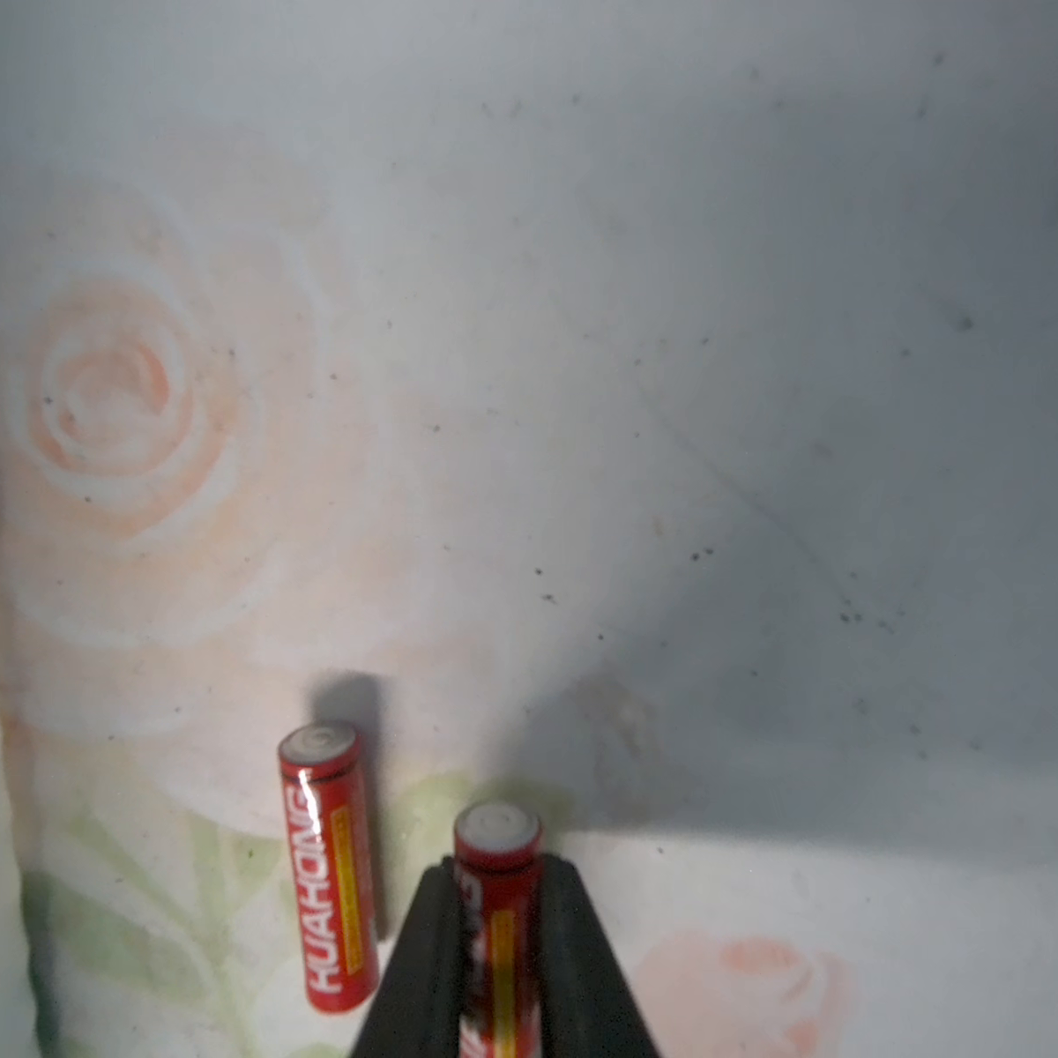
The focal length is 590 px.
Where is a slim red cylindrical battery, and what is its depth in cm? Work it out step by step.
Location: (321, 762)
Endpoints: (317, 724), (347, 1010)
Size in the image = √((347 − 317)² + (1010 − 724)²) = 288 px
Real size ≈ 4.9 cm
Depth = focal length × real size / size in the image = 590 × 4.9 / 288 = 10.0 cm
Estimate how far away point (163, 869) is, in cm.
12.0
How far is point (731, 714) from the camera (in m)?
0.097
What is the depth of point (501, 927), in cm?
8.4
